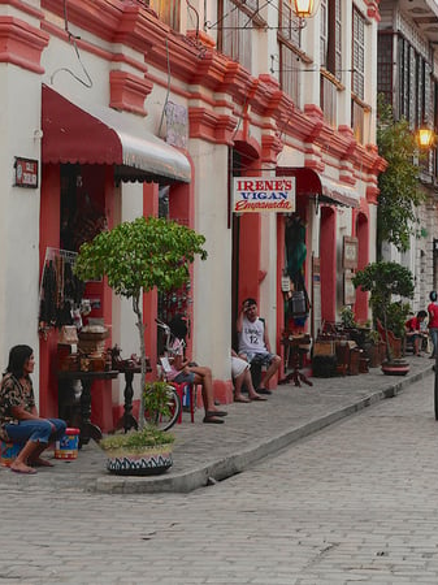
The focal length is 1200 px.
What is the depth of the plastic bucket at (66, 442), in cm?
1099.2
